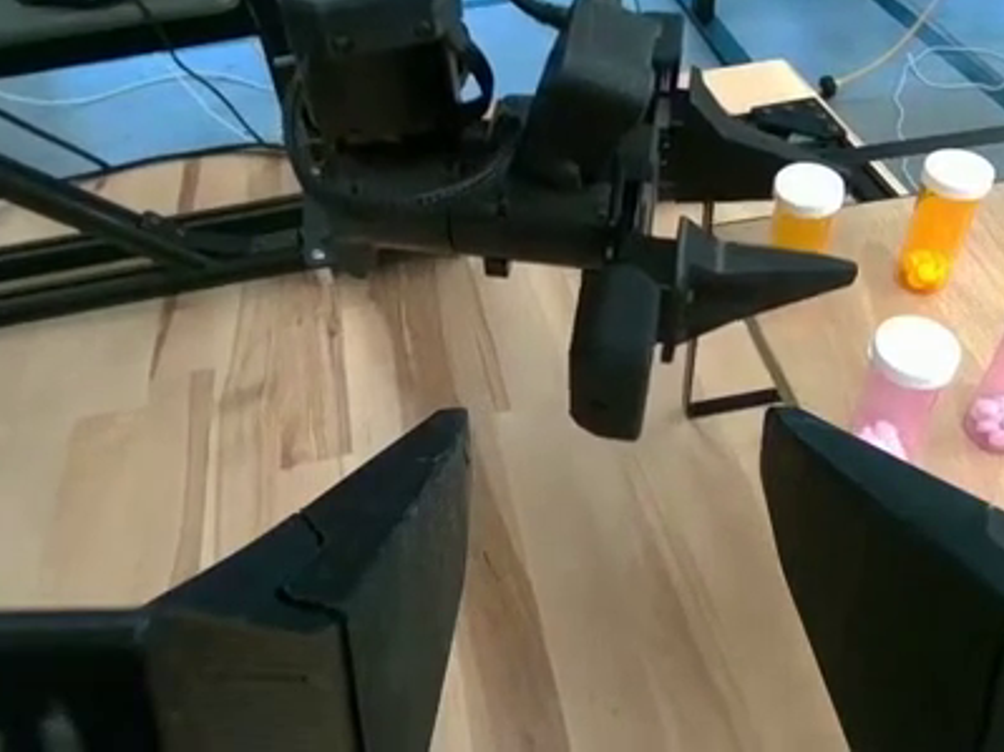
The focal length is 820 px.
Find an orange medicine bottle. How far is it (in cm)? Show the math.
Position in the image: (957, 172)
Edges: (928, 289), (963, 153)
Apparent size = sqrt((963 - 928)**2 + (289 - 153)**2) = 140 px
Real size ~ 6.1 cm
Distance from the camera = focal length * real size / apparent size = 820 * 6.1 / 140 = 35.7 cm
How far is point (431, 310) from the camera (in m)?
0.58
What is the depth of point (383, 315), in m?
0.58
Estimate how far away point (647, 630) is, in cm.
41.2
